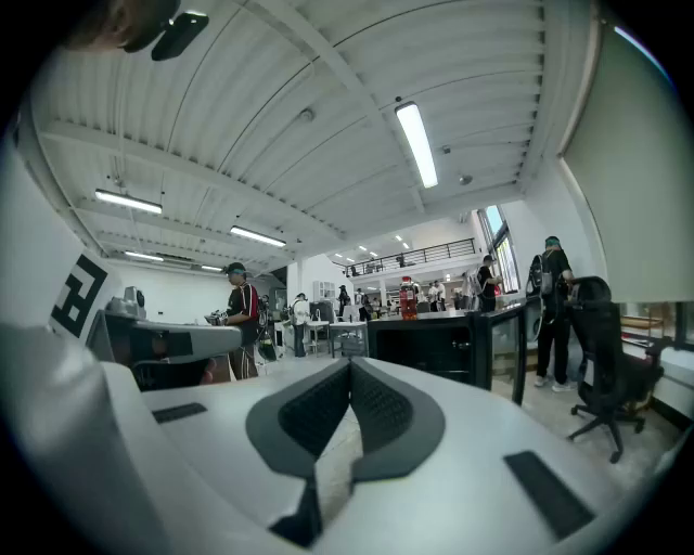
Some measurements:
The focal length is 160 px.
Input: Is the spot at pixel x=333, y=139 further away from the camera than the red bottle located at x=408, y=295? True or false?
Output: True.
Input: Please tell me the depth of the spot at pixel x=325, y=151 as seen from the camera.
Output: 5 ft.
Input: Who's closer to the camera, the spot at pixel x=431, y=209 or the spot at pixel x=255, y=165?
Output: The spot at pixel x=255, y=165.
